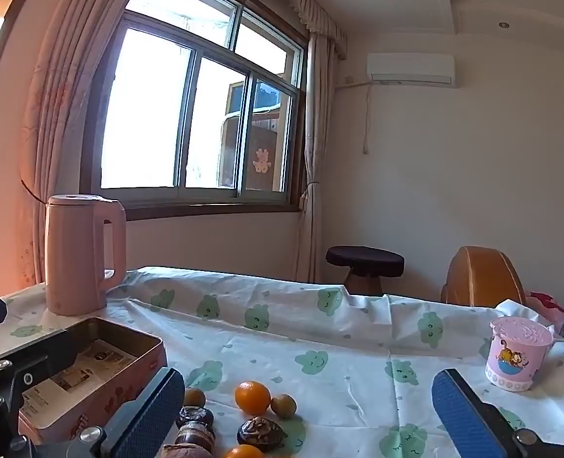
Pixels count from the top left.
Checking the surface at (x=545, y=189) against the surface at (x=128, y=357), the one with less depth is the surface at (x=128, y=357).
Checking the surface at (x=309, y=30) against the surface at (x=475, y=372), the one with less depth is the surface at (x=475, y=372).
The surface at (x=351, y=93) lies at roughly 2.59 m from the camera.
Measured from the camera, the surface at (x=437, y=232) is 2.26 m away.
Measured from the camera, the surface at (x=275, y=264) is 2.37 m away.
